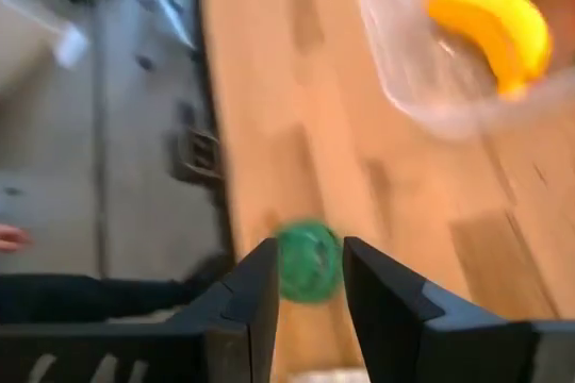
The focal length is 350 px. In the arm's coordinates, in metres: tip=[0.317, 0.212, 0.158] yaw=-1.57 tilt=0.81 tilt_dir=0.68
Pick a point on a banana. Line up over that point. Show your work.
Banana: at (504, 25)
Spot straight below the gripper: (424, 266)
Gap right in the picture: about 0.067 m
Gap up in the picture: about 0.147 m
Picture right, in the arm's axes = (cos(yaw), sin(yaw)) = (cos(-1.57), sin(-1.57)) = (0.001, -1.000)
Picture up, in the arm's axes = (-sin(yaw), cos(yaw)) = (1.000, 0.001)
Move = gap right * picture right + gap up * picture up = 0.067 * (0.001, -1.000) + 0.147 * (1.000, 0.001) = (0.147, -0.067) m
Target = tip + move = (0.317, 0.212) + (0.147, -0.067) = (0.464, 0.145) m
Length of the move = sqrt(0.147^2 + (-0.067)^2) = 0.162 m
Lined up already (within 0.02 m)? 0.162 >= 0.02, so no
